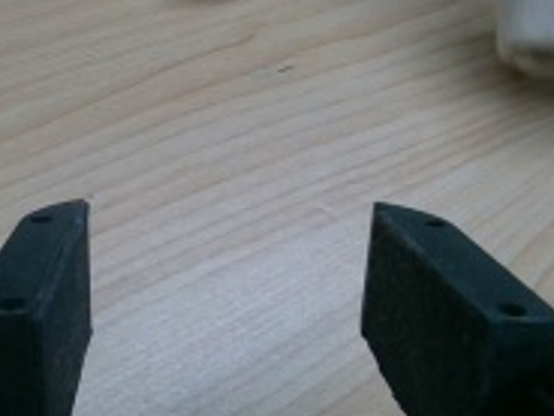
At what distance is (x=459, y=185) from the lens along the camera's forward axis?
0.202m

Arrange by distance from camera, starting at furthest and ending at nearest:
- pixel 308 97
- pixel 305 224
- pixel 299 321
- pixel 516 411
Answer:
pixel 308 97 > pixel 305 224 > pixel 299 321 > pixel 516 411

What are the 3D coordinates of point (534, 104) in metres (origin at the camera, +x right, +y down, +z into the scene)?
(0.085, -0.035, 0.238)

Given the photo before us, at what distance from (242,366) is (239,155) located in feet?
0.226

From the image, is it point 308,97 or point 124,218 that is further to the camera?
point 308,97

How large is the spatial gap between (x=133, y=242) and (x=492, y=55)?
0.162m

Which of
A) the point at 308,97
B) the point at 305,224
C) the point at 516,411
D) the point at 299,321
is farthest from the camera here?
the point at 308,97

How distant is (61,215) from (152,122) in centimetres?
10.5

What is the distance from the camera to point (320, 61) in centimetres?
23.3

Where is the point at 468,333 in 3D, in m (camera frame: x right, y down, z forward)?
(0.021, 0.014, 0.078)

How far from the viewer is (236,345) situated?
14.8 cm

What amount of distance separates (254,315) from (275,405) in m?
0.023

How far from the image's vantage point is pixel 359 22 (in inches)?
10.09

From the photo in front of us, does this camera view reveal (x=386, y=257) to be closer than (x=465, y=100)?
Yes

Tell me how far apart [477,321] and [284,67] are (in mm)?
163

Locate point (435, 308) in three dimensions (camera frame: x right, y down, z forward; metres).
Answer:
(0.019, 0.013, 0.085)

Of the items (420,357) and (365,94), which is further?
(365,94)

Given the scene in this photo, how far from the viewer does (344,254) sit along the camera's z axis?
0.569 feet

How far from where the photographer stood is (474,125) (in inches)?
8.80

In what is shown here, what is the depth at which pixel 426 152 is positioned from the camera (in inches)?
8.23

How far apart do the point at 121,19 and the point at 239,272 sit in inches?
4.57

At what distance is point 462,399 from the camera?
8.0cm

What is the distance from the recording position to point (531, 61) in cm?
23.8
